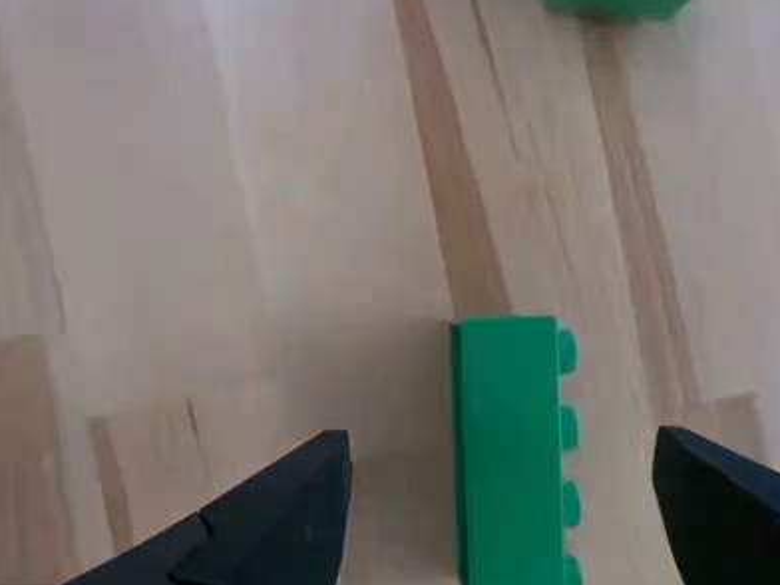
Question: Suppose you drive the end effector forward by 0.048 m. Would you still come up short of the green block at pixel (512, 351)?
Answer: nope

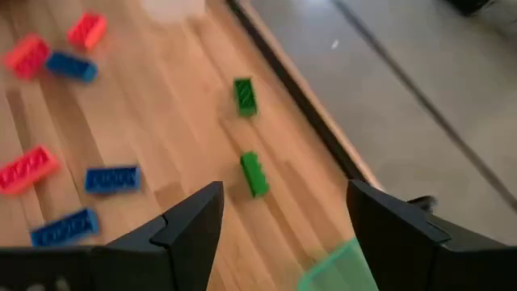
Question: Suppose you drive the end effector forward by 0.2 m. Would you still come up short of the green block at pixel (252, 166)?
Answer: yep

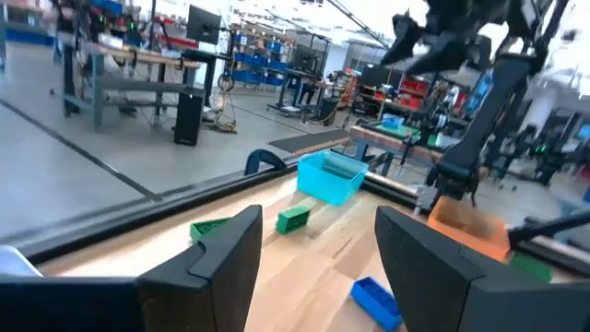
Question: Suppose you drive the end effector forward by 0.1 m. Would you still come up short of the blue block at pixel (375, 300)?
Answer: yep

